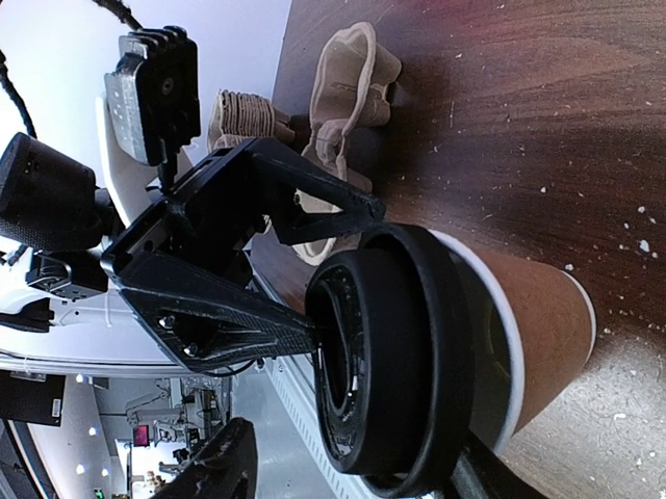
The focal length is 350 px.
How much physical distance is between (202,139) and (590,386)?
706mm

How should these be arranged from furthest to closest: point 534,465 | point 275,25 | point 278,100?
point 275,25 → point 278,100 → point 534,465

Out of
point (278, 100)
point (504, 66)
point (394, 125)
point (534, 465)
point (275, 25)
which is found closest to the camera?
point (534, 465)

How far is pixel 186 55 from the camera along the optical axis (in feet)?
0.40

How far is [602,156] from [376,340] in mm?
140

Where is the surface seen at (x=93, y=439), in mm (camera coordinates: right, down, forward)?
(-3047, 2399, 3205)

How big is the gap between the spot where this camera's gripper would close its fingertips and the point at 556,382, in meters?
0.07

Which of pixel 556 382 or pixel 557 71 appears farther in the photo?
pixel 557 71

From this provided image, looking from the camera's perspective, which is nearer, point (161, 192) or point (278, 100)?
point (161, 192)

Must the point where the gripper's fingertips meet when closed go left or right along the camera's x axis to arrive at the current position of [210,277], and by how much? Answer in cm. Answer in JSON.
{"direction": "left", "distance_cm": 4.9}

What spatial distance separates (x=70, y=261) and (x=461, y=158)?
28.2cm

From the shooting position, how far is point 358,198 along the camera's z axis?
0.17 m

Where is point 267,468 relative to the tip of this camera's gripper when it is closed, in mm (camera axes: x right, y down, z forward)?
(-129, 349, 456)

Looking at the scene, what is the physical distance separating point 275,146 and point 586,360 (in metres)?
0.19

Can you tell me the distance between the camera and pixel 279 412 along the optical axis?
0.49m

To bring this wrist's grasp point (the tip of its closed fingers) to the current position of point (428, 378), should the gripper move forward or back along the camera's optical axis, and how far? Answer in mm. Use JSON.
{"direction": "back", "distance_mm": 20}

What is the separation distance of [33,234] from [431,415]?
0.21 metres

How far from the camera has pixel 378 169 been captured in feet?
0.97

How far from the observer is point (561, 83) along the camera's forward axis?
0.473 feet

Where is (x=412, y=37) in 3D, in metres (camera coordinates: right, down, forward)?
(0.062, -0.174, 0.255)

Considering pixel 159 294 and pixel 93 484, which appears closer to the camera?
pixel 159 294

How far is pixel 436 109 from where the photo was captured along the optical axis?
233 millimetres

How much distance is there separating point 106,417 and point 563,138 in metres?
4.84

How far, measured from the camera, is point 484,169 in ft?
0.64

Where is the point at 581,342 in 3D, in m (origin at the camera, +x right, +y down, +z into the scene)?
(0.096, 0.038, 0.113)

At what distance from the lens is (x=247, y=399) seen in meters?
0.67

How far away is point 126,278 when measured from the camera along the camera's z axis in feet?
0.40
